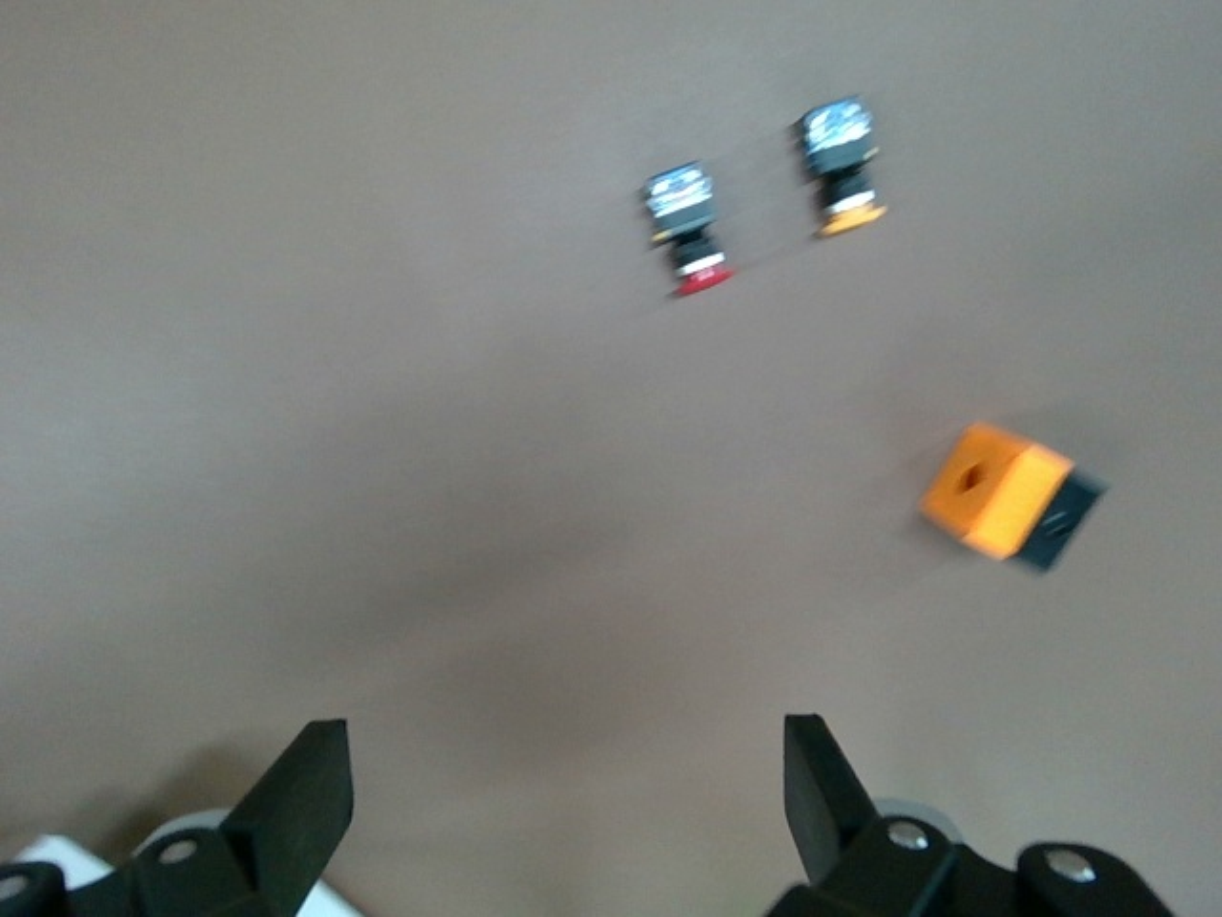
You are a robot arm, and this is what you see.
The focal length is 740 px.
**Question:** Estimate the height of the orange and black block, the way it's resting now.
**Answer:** 73mm

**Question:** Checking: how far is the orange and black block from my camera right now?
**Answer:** 482mm

